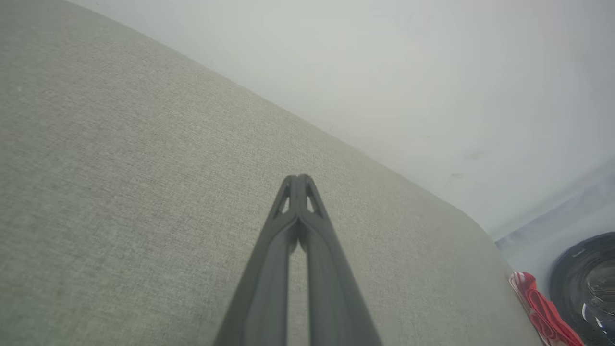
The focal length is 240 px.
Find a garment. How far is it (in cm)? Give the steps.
Location: (540, 307)
Endpoints: (531, 322), (554, 304)
Size in the image = √((554 - 531)² + (322 - 304)²) = 29 px
True size ≈ 5.0 cm
Distance from the camera = focal length × true size / size in the image = 240 × 5.0 / 29 = 41.4 cm
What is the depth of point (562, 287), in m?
0.79
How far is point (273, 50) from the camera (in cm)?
57.1
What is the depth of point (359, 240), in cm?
28.0
